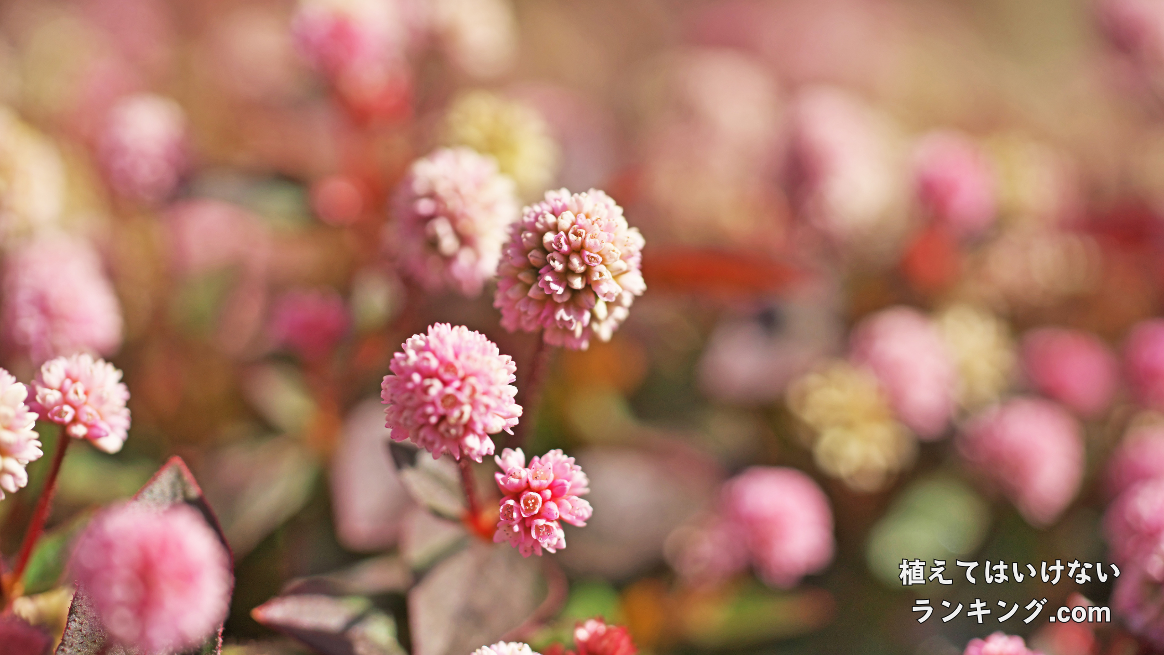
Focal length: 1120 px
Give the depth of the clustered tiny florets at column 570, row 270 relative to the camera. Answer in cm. It's 7.0 cm away.
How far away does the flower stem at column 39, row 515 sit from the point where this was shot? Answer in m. The flower stem at column 39, row 515 sits about 0.073 m away.
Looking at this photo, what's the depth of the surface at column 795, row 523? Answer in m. 0.101 m, roughly.
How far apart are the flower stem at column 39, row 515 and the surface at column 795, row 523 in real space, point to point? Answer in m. Roughly 0.062 m in a straight line.
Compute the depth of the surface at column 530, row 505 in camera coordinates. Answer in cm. 6.7 cm, roughly.
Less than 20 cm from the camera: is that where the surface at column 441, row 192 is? Yes.
